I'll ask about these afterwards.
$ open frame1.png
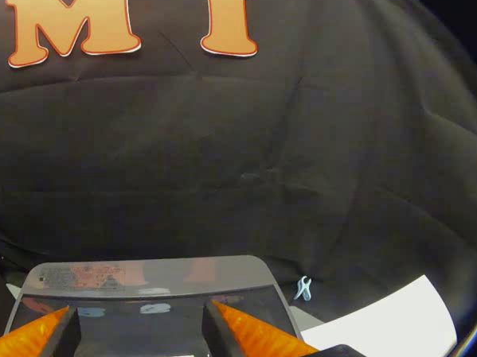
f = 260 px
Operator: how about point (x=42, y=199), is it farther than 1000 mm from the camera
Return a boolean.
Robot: false
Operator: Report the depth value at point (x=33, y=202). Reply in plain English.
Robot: The camera is 669 mm from point (x=33, y=202).
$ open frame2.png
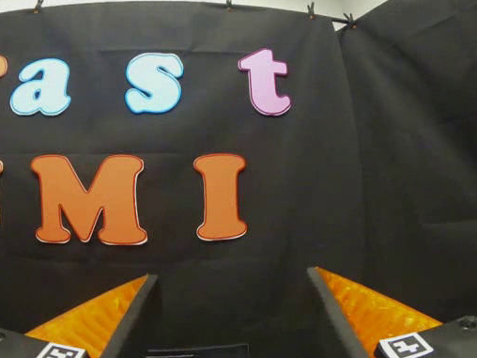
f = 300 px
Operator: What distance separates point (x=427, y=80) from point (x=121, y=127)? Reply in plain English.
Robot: Estimated: 1060 mm.
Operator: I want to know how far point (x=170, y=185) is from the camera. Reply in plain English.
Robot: The camera is 919 mm from point (x=170, y=185).
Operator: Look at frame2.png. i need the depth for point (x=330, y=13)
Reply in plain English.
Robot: Looks like 1457 mm.
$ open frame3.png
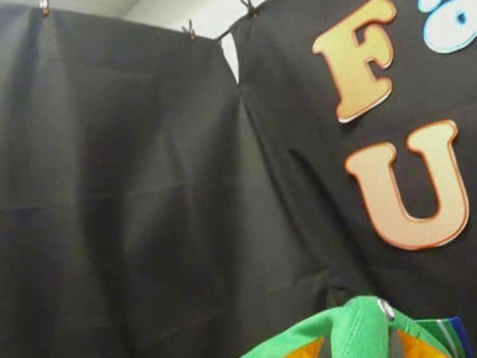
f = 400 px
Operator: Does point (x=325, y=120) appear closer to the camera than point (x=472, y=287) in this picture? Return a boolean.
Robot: false
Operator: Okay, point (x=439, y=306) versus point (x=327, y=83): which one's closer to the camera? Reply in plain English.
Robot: Should be point (x=439, y=306).
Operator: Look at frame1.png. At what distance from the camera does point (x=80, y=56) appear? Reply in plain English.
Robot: Approximately 498 mm.
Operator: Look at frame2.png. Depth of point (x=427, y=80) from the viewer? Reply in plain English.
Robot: About 860 mm from the camera.
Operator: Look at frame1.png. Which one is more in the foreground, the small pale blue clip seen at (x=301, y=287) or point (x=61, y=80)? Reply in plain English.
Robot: Point (x=61, y=80) is nearer the lens.
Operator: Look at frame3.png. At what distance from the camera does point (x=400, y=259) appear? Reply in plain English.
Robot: That's 968 mm.
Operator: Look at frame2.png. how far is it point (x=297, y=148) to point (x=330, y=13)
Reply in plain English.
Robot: Close to 1102 mm.
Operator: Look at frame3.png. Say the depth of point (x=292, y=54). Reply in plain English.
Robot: 1148 mm from the camera.
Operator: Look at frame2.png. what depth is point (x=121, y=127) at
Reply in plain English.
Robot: Its depth is about 882 mm.
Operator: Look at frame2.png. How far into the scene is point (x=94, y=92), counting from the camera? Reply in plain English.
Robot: I'd estimate 865 mm.
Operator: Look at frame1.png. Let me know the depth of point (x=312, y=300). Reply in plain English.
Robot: 1222 mm or so.
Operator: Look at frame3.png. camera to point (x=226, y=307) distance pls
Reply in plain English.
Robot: 915 mm or so.
